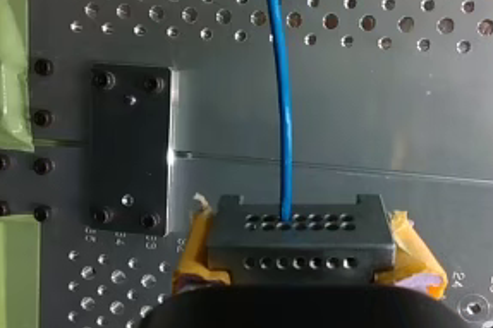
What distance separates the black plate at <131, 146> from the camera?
30.5 cm
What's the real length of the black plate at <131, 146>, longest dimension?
9.8 cm
